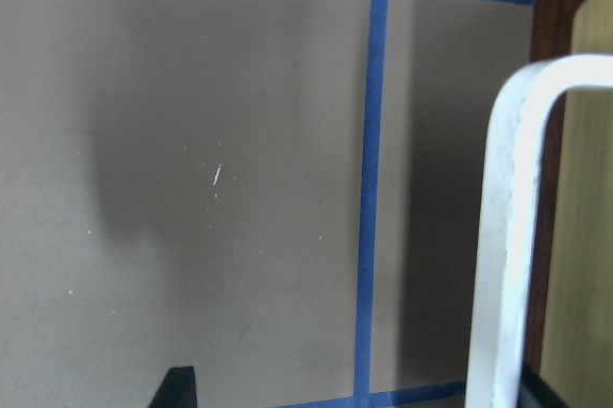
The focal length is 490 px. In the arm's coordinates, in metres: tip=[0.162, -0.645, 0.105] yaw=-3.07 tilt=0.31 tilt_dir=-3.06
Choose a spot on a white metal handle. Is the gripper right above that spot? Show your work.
White metal handle: pixel (503, 260)
Going straight down, the gripper lands at: (264, 284)
Gap right in the image ≈ 0.025 m
Gap up in the image ≈ 0.045 m
Image right, in the arm's axes = (cos(yaw), sin(yaw)) = (cos(-3.07), sin(-3.07)) = (-0.997, -0.072)
Image up, in the arm's axes = (-sin(yaw), cos(yaw)) = (0.072, -0.997)
Move = gap right × image right + gap up × image up = 0.025 × (-0.997, -0.072) + 0.045 × (0.072, -0.997) = (-0.022, -0.047) m
Target = tip + move = (0.162, -0.645) + (-0.022, -0.047) = (0.140, -0.692) m
Distance to move = √((-0.022)² + (-0.047)²) = 0.052 m
Lined up (within 0.02 m)? 0.052 ≥ 0.02, so no
